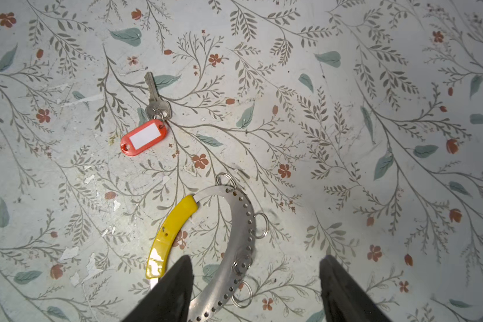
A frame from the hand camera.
### Which half of the photo could you skip when looking for the red tag at (148,134), left or right?
right

### Measured horizontally, which side edge of the photo is a longer distance from the grey key at (158,107): right or left?
right

